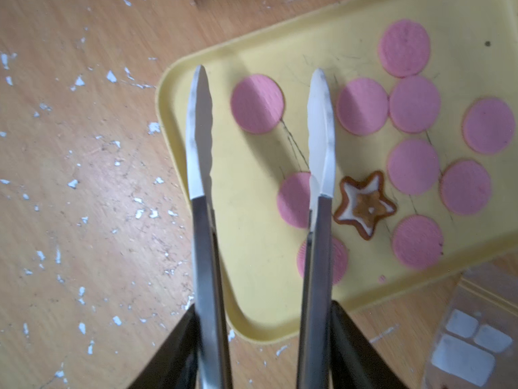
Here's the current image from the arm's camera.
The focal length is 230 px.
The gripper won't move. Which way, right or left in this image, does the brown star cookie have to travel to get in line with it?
Left
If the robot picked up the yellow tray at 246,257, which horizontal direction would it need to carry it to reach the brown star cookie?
Right
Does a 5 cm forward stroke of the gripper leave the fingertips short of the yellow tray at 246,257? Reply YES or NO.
YES
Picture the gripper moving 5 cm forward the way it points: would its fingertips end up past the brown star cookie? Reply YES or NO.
NO
